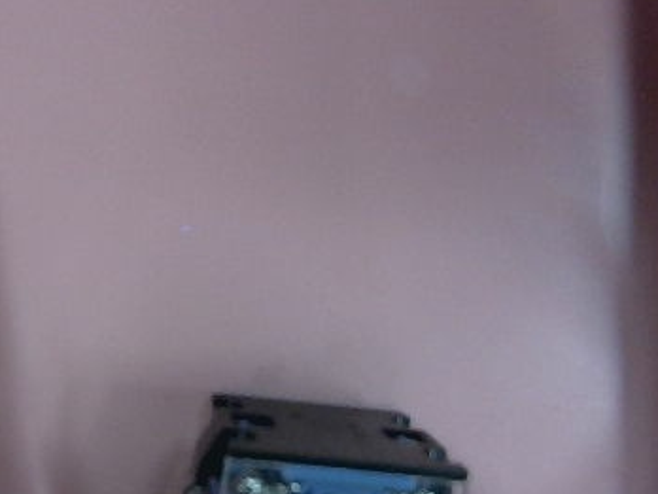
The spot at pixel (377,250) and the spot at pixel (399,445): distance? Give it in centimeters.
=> Looks like 3.1 cm.
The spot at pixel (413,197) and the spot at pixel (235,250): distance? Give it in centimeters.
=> Looks like 2.9 cm.
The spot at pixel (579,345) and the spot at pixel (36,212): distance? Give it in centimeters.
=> Looks like 9.0 cm.
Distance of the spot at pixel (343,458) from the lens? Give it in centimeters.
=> 11.9 cm or so.
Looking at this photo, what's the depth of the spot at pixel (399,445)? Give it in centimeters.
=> Roughly 12.8 cm.
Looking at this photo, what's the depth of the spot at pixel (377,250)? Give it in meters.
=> About 0.140 m from the camera.
